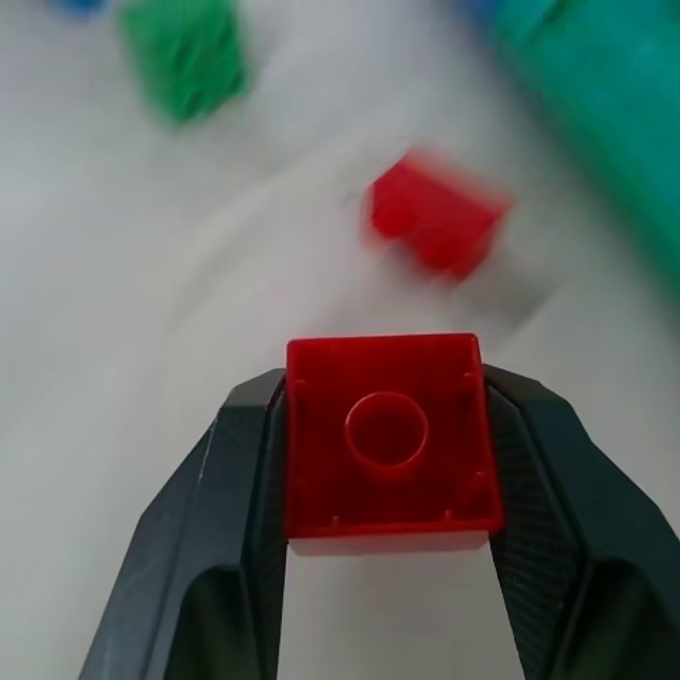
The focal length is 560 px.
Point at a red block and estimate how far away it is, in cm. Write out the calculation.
Location: (428, 206)
Edge pixels: (377, 180), (491, 246)
Apparent size = √((491 - 377)² + (246 - 180)²) = 132 px
Real size ≈ 3.5 cm
Distance = focal length · real size / apparent size = 560 · 3.5 / 132 = 14.8 cm
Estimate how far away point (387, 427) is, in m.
0.09
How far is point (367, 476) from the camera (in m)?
0.08
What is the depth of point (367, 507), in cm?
8.1
